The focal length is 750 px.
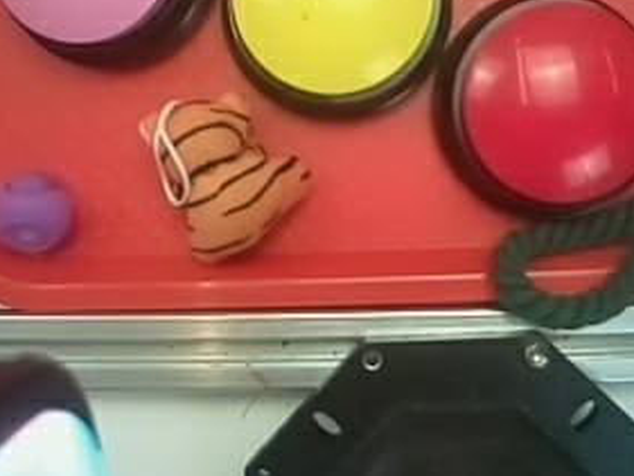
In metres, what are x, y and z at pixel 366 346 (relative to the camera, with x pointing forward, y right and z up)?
(0.283, 0.018, -0.040)

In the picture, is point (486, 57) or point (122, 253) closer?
point (486, 57)

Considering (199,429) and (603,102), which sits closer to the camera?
(603,102)

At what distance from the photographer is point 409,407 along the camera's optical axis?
0.28 m

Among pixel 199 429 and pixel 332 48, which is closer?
pixel 332 48

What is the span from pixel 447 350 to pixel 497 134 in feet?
0.27

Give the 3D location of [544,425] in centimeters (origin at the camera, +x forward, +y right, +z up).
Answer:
(26.9, 8.1, -6.8)

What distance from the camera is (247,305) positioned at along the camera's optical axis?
291 millimetres

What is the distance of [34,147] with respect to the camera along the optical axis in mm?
301

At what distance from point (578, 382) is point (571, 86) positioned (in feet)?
0.35

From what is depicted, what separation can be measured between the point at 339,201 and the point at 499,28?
9.0 cm

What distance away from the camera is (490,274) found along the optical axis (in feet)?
0.91

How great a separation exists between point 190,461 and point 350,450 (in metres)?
0.07

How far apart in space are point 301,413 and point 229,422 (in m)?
0.04

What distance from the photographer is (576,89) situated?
0.24m

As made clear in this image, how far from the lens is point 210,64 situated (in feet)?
0.95

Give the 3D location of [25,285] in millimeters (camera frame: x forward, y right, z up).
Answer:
(294, -110, -18)

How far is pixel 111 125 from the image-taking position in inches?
11.68

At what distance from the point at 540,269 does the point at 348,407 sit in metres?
0.09

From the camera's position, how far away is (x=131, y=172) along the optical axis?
0.30 metres

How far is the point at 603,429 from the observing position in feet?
0.89
